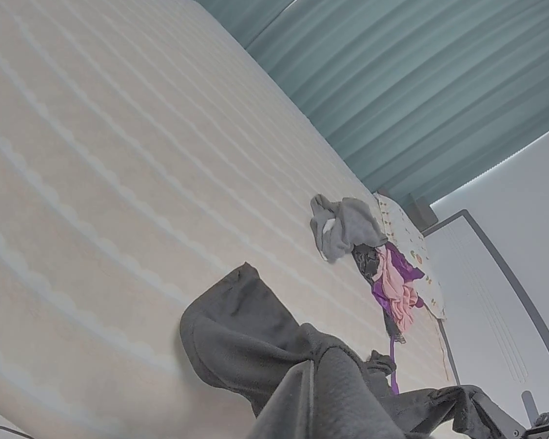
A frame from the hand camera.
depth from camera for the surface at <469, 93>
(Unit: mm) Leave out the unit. 1257
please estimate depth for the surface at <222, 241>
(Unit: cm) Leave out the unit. 38.0
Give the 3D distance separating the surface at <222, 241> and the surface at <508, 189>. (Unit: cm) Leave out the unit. 178.4
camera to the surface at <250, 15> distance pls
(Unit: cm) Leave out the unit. 137.0
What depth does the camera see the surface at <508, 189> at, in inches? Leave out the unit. 47.2
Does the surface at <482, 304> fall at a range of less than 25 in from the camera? No
